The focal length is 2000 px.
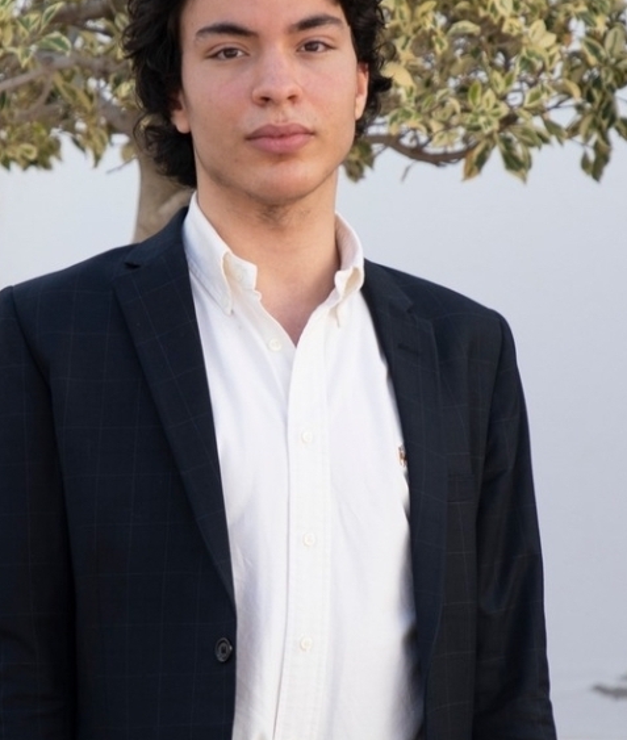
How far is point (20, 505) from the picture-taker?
2241 mm

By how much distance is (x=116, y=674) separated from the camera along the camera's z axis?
2.22 m

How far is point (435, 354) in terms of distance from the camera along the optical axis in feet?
8.07

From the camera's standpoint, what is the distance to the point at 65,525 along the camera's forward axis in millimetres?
2266

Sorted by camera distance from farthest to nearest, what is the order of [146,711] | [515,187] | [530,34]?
[515,187], [530,34], [146,711]

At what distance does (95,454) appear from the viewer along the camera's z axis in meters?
2.26

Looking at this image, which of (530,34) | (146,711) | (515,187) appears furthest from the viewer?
(515,187)

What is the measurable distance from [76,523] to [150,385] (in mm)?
180

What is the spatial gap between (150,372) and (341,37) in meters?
0.49

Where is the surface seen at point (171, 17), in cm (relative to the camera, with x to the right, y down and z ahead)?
(-18, -45, 255)

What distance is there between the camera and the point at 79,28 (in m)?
3.89

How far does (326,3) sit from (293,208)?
273 mm

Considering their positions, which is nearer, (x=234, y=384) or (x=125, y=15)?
(x=234, y=384)

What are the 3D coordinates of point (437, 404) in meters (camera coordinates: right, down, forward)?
(0.15, 0.04, 2.41)

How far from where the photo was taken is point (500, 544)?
2490 mm

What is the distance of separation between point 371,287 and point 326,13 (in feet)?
1.12

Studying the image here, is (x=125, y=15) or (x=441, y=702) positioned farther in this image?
(x=125, y=15)

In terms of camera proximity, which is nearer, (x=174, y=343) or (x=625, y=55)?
(x=174, y=343)

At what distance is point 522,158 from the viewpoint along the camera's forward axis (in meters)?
3.93

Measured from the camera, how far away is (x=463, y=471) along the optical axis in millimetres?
2399

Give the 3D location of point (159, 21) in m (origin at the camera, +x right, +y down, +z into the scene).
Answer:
(-0.20, -0.45, 2.56)

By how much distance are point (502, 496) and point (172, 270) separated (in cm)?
50

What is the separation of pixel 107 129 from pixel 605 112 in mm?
989
